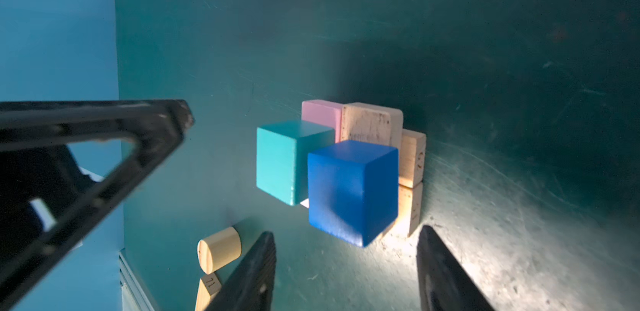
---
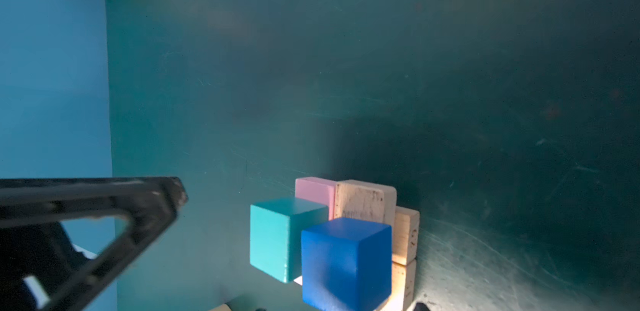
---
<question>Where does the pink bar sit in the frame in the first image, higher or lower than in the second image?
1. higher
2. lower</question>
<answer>1. higher</answer>
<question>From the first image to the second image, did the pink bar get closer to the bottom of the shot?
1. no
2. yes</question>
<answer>2. yes</answer>
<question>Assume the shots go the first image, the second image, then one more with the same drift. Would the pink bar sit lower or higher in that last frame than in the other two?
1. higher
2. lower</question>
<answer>2. lower</answer>
